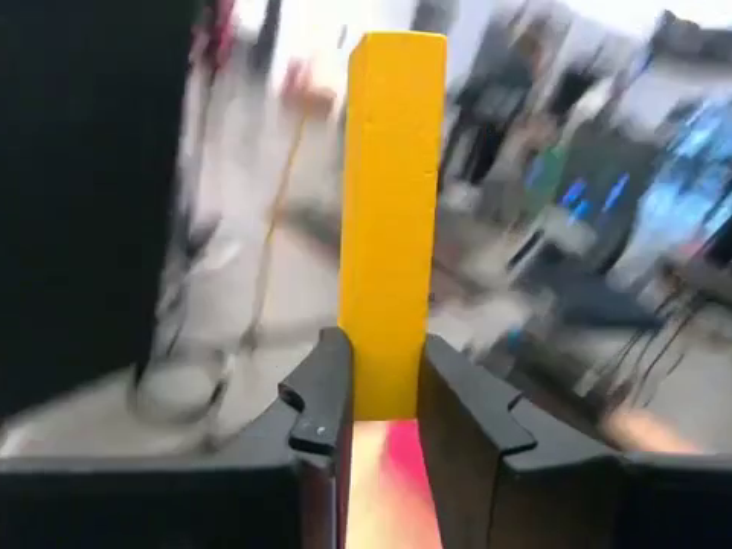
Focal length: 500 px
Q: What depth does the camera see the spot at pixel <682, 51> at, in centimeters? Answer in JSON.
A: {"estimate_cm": 331.7}
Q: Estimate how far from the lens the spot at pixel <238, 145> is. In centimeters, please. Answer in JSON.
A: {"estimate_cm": 405.9}
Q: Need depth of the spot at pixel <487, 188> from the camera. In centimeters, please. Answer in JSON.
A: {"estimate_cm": 409.5}
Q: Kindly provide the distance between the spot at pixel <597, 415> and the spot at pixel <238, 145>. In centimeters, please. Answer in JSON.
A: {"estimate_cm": 386.4}
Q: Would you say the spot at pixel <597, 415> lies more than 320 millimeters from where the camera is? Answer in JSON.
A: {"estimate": true}
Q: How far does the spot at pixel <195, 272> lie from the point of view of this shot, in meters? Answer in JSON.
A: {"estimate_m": 2.429}
